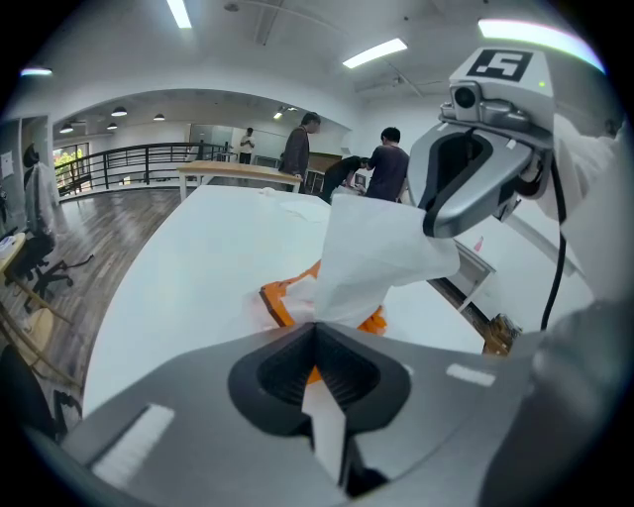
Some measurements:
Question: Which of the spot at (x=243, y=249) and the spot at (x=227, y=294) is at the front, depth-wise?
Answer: The spot at (x=227, y=294) is in front.

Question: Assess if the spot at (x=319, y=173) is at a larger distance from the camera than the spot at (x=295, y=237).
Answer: Yes

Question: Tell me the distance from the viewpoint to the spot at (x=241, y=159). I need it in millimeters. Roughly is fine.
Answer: The depth is 3615 millimeters.

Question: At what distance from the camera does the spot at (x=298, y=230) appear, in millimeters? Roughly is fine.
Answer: The depth is 373 millimeters.

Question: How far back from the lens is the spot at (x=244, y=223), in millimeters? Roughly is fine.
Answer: Somewhere near 337 millimeters.

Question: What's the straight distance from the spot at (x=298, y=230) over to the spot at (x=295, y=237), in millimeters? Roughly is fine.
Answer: Roughly 39 millimeters in a straight line.

